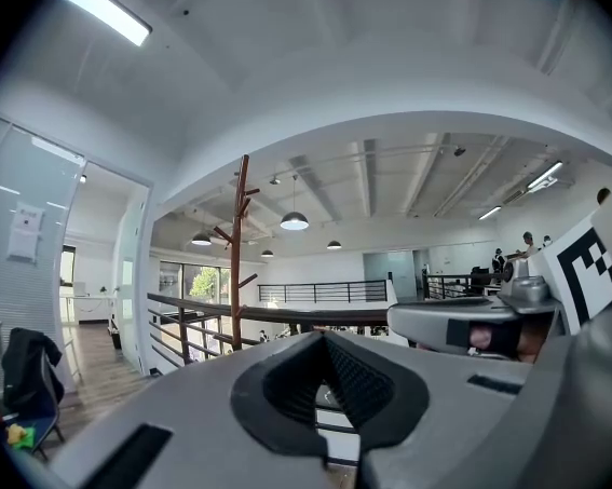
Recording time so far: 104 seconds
### Can you tell me whether the spot at pixel (248, 249) or the spot at pixel (291, 202) is closer to the camera?
spot at pixel (291, 202)

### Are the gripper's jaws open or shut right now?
The gripper looks open, with a gap between its jaws.

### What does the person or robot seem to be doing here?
No clear task visible

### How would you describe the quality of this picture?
Wide-angle, distorted, slightly soft

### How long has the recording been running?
It has been running for 104 seconds.

### From the spot at pixel (291, 202), how far is the spot at pixel (436, 344), in meters?
4.86

### From this vantage point, how far off is the coat stand near (235, 255), in meters?
0.60

